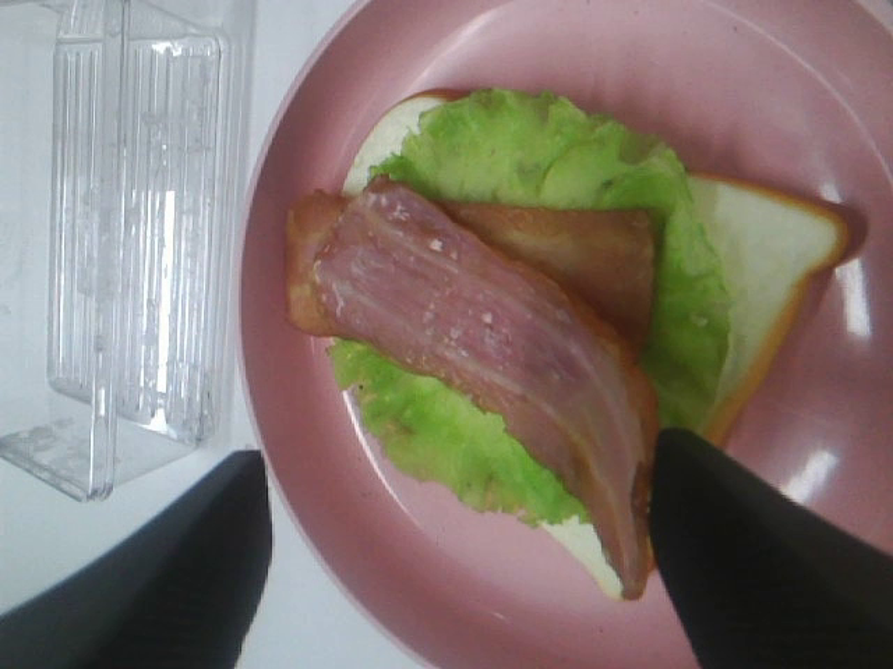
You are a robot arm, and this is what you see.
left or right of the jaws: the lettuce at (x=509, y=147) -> Right.
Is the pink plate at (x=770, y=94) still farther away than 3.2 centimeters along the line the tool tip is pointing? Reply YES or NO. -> YES.
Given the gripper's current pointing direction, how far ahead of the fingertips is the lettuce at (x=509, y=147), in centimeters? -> 7.7 centimeters.
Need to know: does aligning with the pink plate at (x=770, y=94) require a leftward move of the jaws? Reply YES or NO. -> NO.
